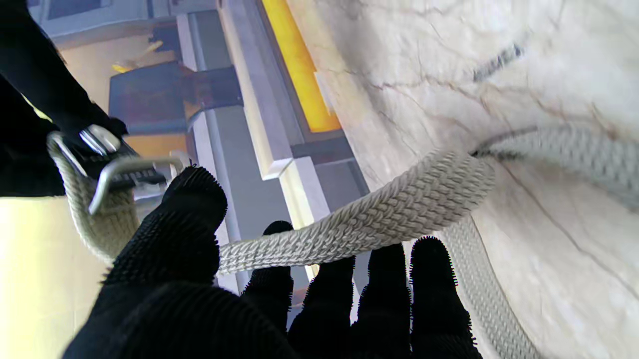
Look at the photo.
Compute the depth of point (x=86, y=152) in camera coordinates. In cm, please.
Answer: 15.2 cm
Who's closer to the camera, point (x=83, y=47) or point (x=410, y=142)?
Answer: point (x=410, y=142)
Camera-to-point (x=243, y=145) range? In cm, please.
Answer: 51.4 cm
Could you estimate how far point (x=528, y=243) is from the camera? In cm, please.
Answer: 18.4 cm
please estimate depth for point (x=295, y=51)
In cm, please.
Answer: 63.1 cm
